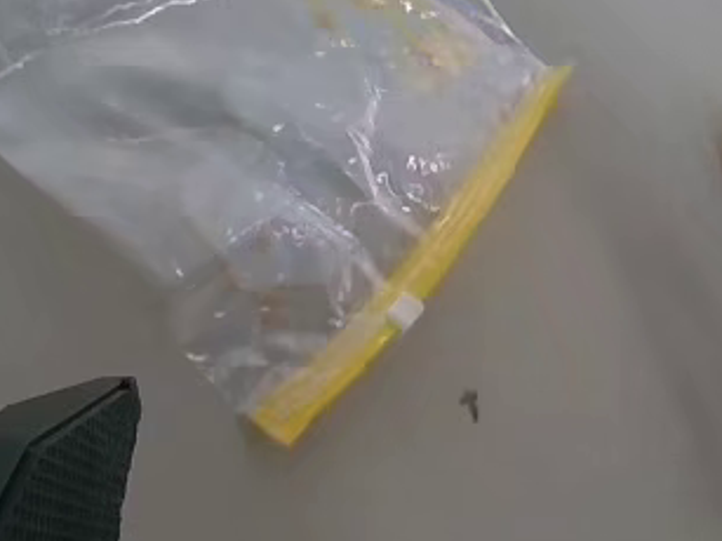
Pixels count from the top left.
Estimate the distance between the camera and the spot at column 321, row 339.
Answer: The estimated depth of the spot at column 321, row 339 from the camera is 213 millimetres.
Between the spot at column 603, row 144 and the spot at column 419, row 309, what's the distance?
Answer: A string stretched from the spot at column 603, row 144 to the spot at column 419, row 309 would measure 160 millimetres.
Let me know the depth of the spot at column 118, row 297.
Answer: Measured from the camera, the spot at column 118, row 297 is 184 millimetres away.
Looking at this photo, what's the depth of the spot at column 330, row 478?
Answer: The image puts the spot at column 330, row 478 at a depth of 194 millimetres.
